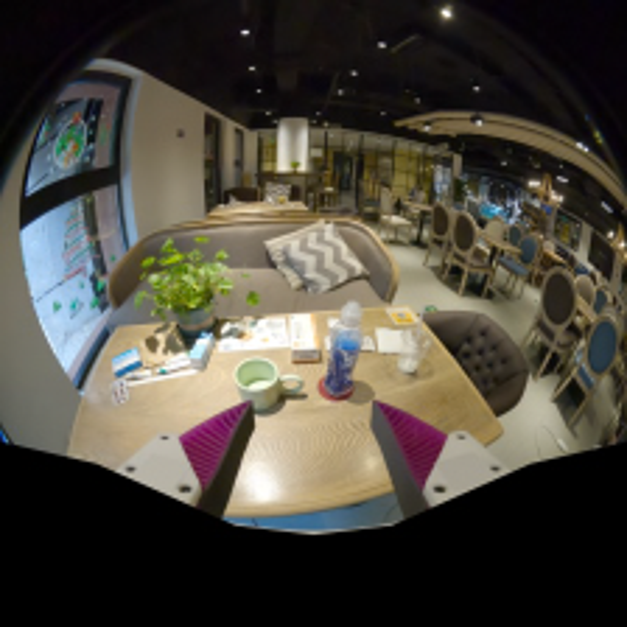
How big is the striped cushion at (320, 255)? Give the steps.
Actual span ≈ 37.7 cm
Endpoints: (307, 237), (341, 285)
Span in pixels = √((341 - 307)² + (285 - 237)²) = 59 px
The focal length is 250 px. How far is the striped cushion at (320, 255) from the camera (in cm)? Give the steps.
Depth = focal length × actual span / span in pixels = 250 × 37.7 / 59 = 159.7 cm
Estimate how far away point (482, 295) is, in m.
2.600
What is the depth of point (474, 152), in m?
4.563
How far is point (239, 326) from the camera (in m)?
0.786
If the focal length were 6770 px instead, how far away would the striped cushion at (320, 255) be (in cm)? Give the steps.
Depth = focal length × actual span / span in pixels = 6770 × 37.7 / 59 = 4325.9 cm
